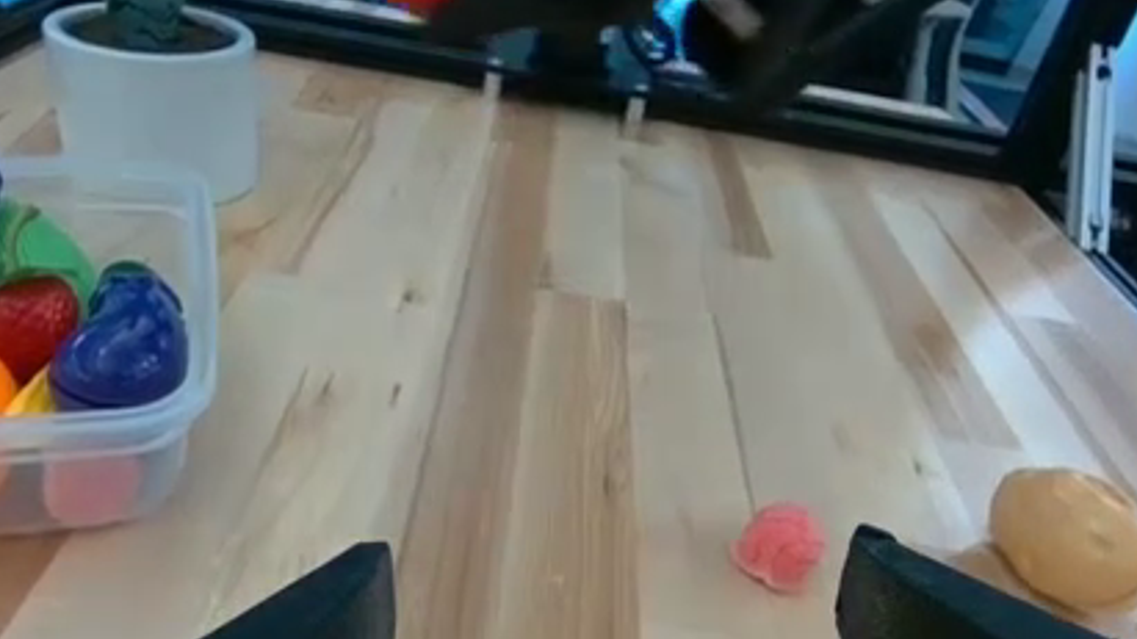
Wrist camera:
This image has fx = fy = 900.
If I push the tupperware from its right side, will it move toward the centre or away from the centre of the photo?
away from the centre
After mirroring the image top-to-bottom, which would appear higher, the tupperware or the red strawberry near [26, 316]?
the tupperware
